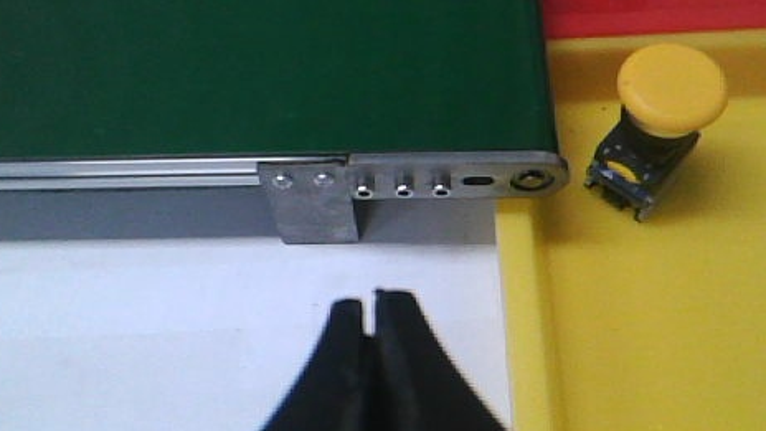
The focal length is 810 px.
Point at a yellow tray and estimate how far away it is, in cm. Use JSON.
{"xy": [704, 355], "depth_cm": 31.9}
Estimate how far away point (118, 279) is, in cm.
35.2
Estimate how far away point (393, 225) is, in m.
0.360
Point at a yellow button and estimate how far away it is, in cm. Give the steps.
Pixel: (671, 83)
Endpoints: (618, 89), (725, 89)
Size in pixels = 725 - 618 = 107 px
Physical size ≈ 3.7 cm
Distance = focal length * physical size / size in pixels = 810 * 3.7 / 107 = 28.0 cm
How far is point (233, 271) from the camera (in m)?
0.352
